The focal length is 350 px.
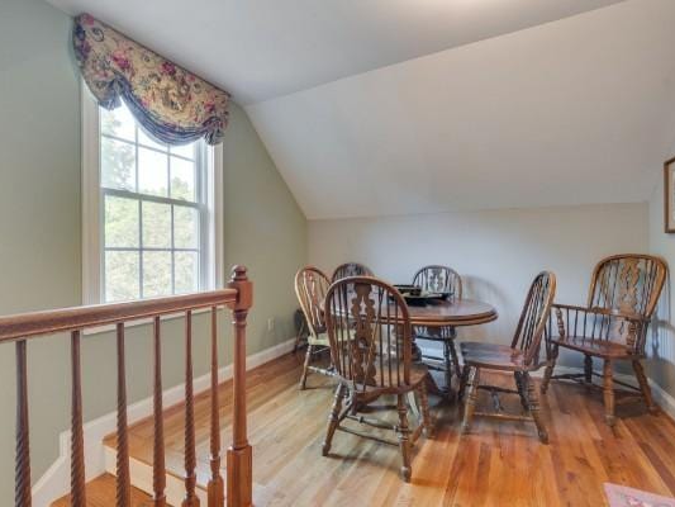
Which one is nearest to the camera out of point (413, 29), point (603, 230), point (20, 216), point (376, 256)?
point (20, 216)

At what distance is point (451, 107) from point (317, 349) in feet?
7.74

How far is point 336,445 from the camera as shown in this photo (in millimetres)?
2004

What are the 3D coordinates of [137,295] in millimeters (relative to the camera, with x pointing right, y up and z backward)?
(-1339, -284, -2321)

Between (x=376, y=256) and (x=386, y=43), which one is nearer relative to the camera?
(x=386, y=43)

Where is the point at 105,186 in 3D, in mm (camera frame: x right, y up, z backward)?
(-1435, 411, -2146)

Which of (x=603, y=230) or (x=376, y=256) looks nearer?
(x=603, y=230)

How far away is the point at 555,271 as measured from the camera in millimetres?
3111

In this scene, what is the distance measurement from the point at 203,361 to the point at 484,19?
301 centimetres

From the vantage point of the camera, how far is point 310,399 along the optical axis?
259 centimetres

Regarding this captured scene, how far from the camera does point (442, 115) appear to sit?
277 cm

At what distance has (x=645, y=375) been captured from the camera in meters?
2.54

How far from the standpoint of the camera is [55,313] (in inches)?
34.4

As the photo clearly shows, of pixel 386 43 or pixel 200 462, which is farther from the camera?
pixel 386 43

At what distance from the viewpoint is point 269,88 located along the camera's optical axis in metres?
2.87

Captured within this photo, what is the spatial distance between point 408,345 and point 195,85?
7.83 feet

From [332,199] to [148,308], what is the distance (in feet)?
9.51

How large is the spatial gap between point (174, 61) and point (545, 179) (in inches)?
119

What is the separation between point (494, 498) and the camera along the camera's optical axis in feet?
5.17

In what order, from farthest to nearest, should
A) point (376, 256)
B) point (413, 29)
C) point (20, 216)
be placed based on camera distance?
point (376, 256) > point (413, 29) > point (20, 216)

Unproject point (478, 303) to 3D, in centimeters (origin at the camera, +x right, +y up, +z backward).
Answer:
(105, -37, -264)

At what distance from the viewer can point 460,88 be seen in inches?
101

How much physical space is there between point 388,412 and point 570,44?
2.59 meters
